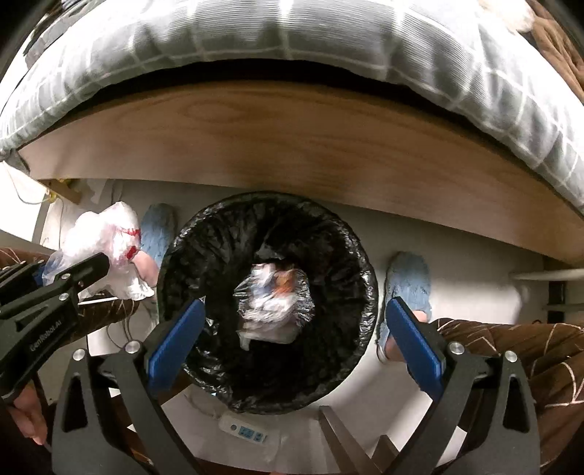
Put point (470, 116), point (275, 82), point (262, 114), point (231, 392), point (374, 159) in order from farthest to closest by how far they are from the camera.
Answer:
point (231, 392) > point (374, 159) > point (262, 114) > point (275, 82) > point (470, 116)

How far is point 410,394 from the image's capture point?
0.446 meters

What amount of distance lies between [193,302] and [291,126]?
140 millimetres

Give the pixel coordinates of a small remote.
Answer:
(245, 433)

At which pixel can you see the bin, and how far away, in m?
(361, 292), 0.259 m

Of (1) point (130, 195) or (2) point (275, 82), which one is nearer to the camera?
(2) point (275, 82)

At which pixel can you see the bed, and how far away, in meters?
(292, 154), 0.196 meters

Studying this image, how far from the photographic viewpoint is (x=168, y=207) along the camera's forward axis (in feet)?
1.683

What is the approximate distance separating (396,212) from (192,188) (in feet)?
1.648

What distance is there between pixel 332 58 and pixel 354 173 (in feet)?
0.454

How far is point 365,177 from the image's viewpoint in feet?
0.693

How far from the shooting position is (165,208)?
0.509 metres

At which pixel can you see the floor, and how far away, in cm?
(475,249), 51.8 cm

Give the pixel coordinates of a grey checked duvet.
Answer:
(256,40)

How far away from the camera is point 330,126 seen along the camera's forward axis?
151mm

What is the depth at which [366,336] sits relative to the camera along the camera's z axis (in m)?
0.241

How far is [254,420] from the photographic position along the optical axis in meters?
0.409

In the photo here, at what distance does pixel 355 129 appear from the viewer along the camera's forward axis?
0.149 metres

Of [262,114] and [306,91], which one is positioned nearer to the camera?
[306,91]

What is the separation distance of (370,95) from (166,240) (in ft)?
1.698

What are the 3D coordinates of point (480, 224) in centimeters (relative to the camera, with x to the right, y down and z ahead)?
(26.2, -1.9, 24.5)

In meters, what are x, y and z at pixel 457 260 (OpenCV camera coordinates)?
(0.446, 0.061, 0.510)
